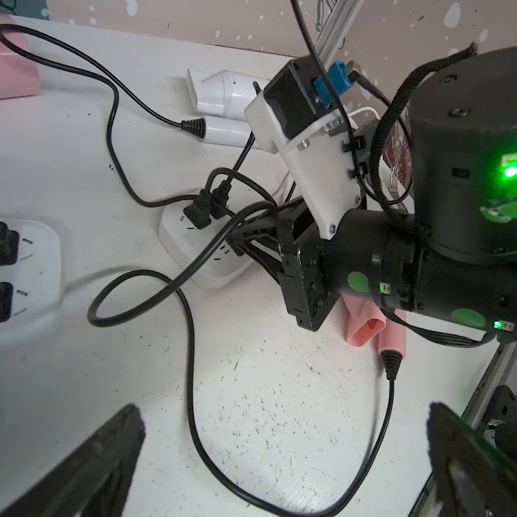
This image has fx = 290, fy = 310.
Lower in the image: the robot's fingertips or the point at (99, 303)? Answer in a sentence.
The robot's fingertips are lower in the image.
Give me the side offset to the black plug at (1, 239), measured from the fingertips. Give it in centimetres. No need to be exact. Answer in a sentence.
Laterally, the black plug at (1, 239) lies away from the gripper tips by 20cm to the left.
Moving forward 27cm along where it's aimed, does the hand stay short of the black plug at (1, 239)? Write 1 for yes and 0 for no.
0
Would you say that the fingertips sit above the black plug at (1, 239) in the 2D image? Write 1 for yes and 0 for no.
0.
